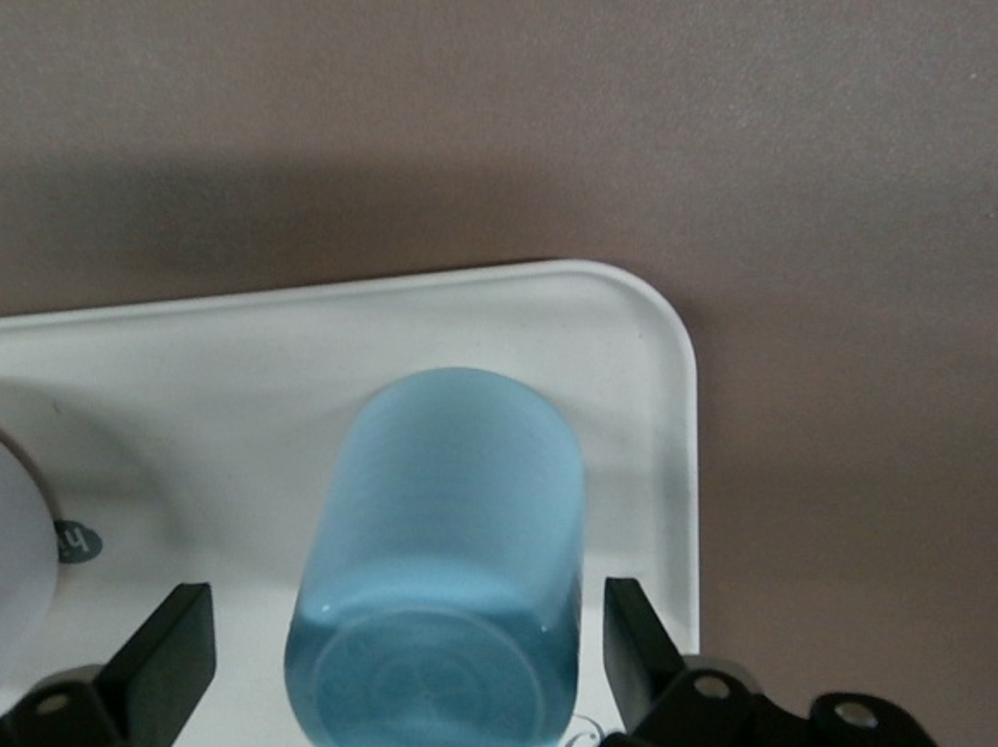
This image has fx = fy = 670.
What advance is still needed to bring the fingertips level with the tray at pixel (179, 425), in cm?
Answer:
That'd be 4.1 cm.
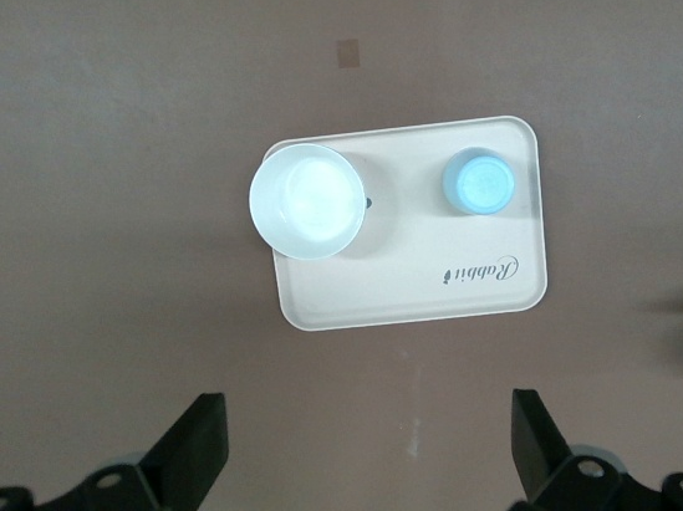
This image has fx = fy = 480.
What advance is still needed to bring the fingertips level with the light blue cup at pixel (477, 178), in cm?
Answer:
That'd be 29.8 cm.
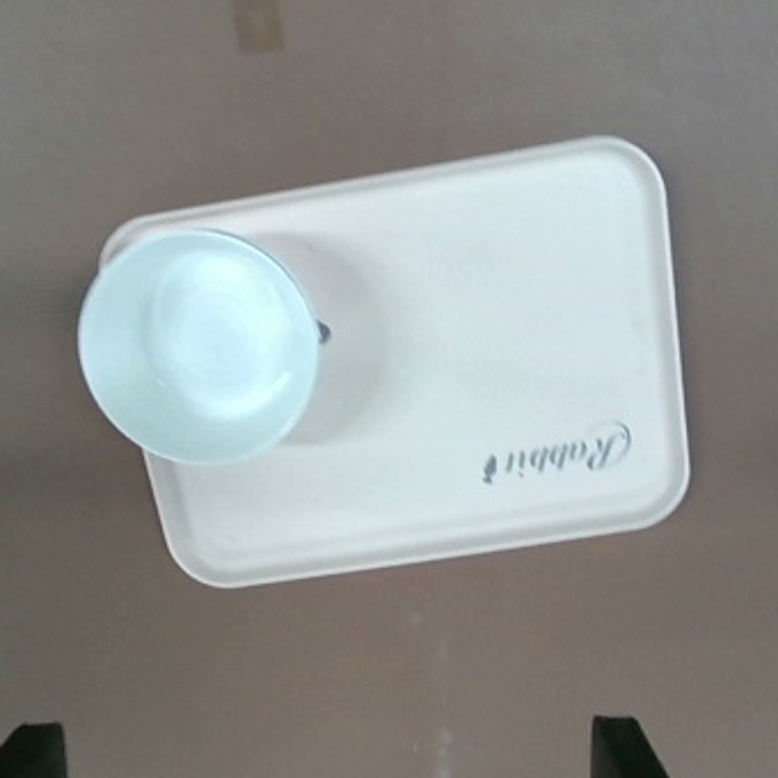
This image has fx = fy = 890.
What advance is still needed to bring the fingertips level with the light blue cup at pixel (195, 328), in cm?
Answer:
That'd be 32.1 cm.
